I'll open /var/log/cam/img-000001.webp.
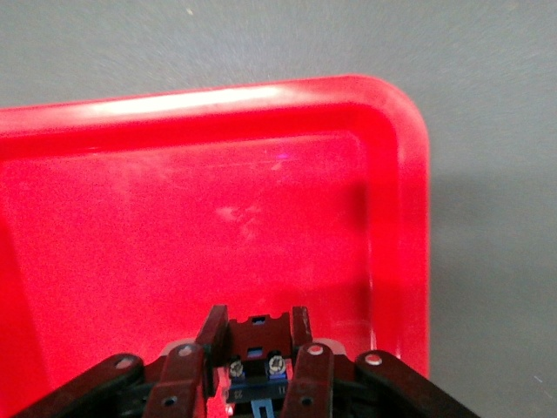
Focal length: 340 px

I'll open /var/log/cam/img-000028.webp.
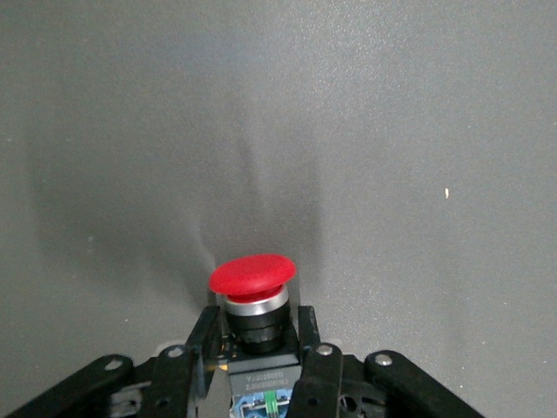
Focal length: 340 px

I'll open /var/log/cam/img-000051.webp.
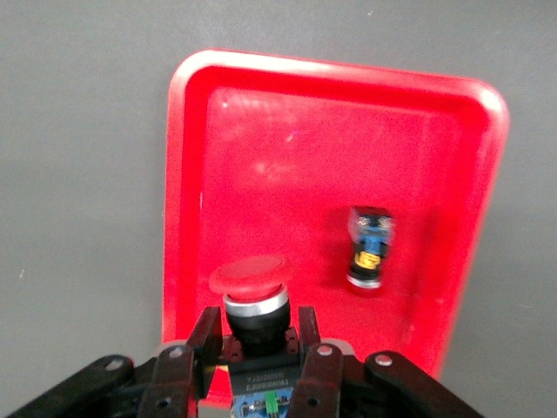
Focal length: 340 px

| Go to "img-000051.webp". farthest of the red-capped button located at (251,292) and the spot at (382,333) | spot at (382,333) |
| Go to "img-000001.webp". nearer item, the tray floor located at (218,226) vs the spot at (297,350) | spot at (297,350) |
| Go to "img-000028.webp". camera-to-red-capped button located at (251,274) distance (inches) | 5.7 |
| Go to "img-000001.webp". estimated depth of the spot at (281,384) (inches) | 4.9 |
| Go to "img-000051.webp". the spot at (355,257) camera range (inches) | 11.2 |
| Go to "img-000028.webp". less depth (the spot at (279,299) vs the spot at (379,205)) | spot at (279,299) |
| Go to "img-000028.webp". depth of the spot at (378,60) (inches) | 6.5 |
